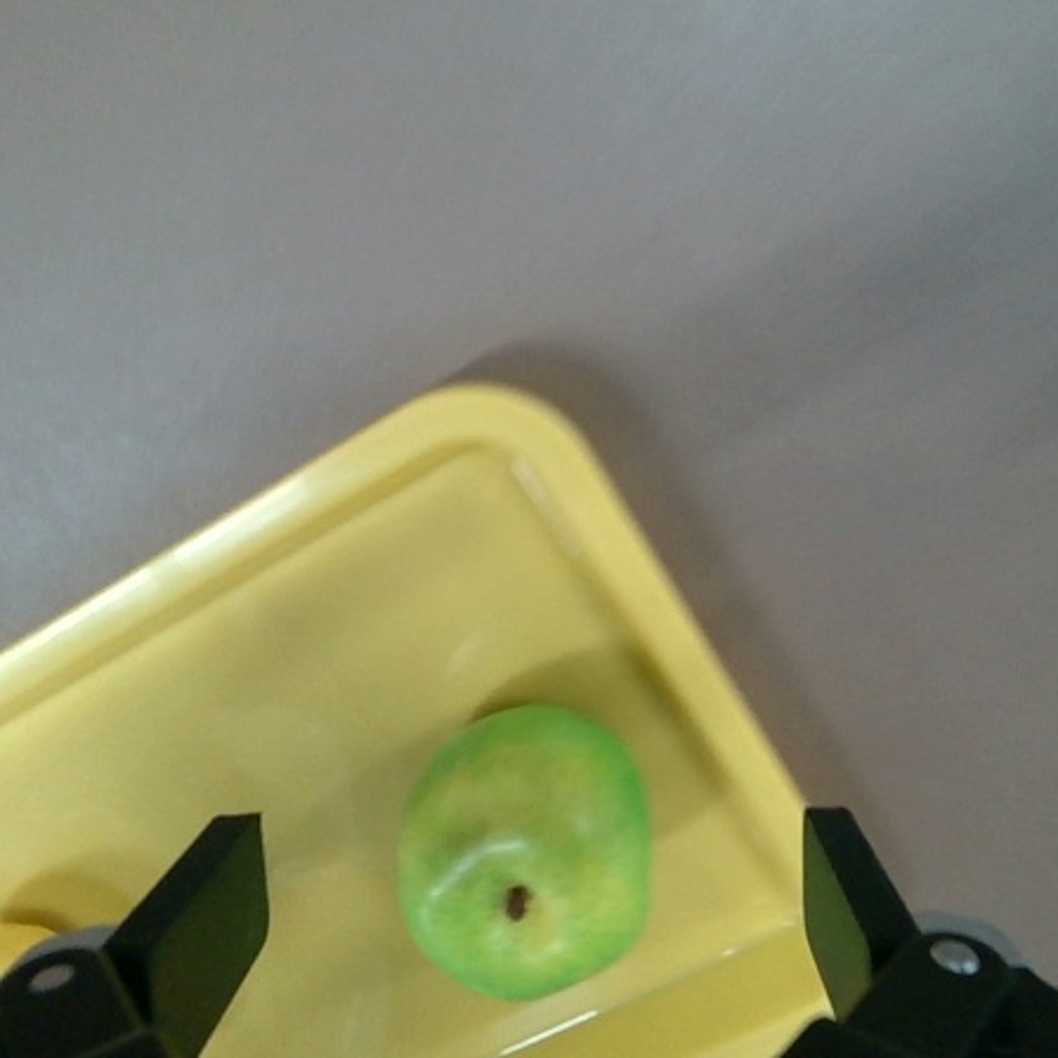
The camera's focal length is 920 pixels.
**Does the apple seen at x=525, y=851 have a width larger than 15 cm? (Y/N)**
N

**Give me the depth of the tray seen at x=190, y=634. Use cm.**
That's 30.3 cm.

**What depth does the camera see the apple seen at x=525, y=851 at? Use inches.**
10.0 in or so.

